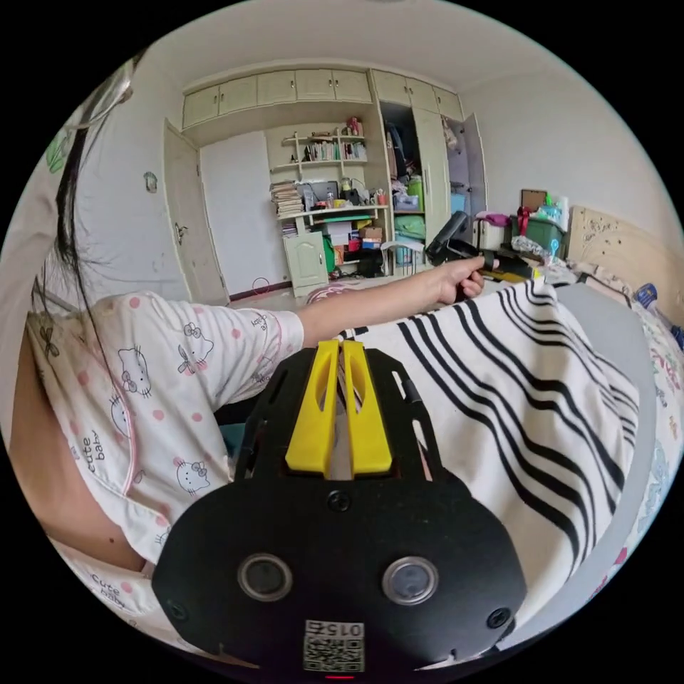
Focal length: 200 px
**Give the depth of pixel (384, 201) relative to the camera. [centimeters] Use a full sentence.**
Seen from the camera, pixel (384, 201) lies at a depth of 236 cm.

**What depth would a depth sensor at the camera report for pixel (216, 286)? [centimeters] Use a full sentence.**
Pixel (216, 286) appears at a camera distance of 257 cm.

**Based on this photo, what's the distance between pixel (353, 246) and pixel (384, 201)? [centimeters] Use a full sentence.**
Pixel (353, 246) and pixel (384, 201) are 83 cm apart.

**How far is pixel (216, 286) located from pixel (421, 209)? [centimeters] Use a full sentence.**
The estimated distance from pixel (421, 209) to pixel (216, 286) is 326 cm.

